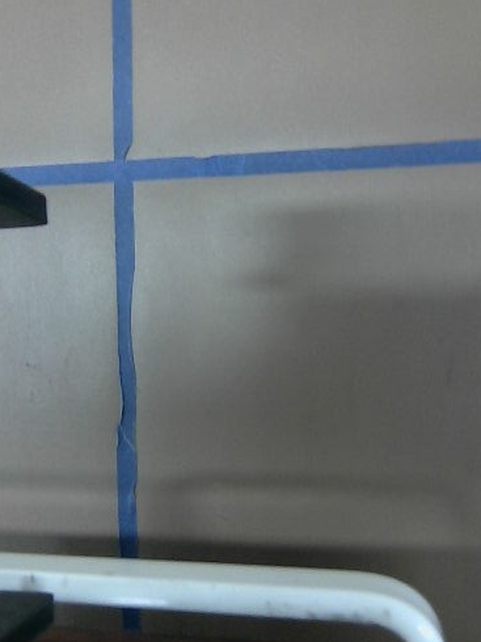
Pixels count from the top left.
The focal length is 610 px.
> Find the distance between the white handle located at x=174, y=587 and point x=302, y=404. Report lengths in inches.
5.2
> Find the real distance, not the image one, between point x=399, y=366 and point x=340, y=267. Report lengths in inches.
2.1
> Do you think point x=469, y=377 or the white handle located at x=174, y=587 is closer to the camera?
white handle located at x=174, y=587
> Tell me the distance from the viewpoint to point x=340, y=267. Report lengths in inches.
11.2
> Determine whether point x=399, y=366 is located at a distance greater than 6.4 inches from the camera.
Yes
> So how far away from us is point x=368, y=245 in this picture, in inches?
11.0
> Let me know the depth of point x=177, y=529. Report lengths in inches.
12.0
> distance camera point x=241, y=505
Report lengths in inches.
11.7
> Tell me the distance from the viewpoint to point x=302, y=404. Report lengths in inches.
11.4
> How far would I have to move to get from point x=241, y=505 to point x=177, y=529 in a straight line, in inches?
1.4
